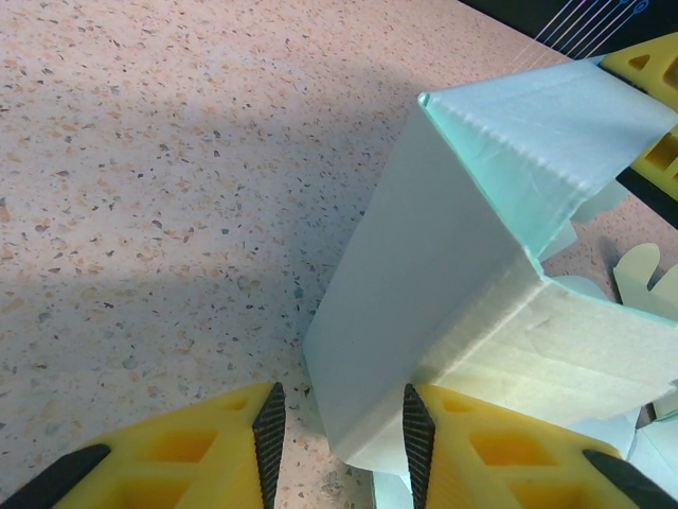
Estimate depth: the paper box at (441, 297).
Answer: 0.083 metres
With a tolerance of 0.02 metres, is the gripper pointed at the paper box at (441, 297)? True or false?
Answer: false
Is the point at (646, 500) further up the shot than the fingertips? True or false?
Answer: false
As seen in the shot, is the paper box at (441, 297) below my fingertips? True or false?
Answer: false
